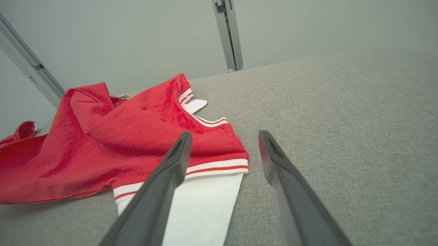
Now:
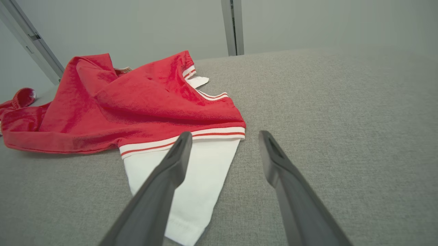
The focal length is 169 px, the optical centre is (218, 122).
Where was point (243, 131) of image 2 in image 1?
[245, 163]
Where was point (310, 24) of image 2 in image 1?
[308, 31]
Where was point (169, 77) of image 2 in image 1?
[165, 104]
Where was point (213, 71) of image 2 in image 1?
[211, 91]
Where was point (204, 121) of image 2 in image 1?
[203, 153]
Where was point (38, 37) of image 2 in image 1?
[42, 67]
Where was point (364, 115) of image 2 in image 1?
[380, 134]
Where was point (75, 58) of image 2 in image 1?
[70, 90]
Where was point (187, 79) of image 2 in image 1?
[183, 104]
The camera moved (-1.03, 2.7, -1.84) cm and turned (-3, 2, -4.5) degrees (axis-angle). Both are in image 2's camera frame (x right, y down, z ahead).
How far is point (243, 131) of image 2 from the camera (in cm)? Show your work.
Match in image 1: (245, 163)
Lens distortion: small
Corrected for the turn = (245, 163) rotated by (3, -2, 4.5) degrees = (236, 155)
Parallax in y = 155 - 131 = 24 px
Pixels from centre = 155 - 122 = 33 px
Depth = (focal length × move down - pixels from centre × move ahead) / parallax = (169 × 2.7 - 33 × (-1.84)) / 24 = (456.3 - (-60.72)) / 24 = 517.02 / 24 = 21.5 cm
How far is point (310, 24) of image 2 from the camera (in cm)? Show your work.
Match in image 1: (308, 31)
Lens distortion: small
Corrected for the turn = (308, 31) rotated by (3, -2, 4.5) degrees = (310, 28)
Parallax in y = 28 - 24 = 4 px, too small to triangulate
Estimated depth ≈ 66.4 cm
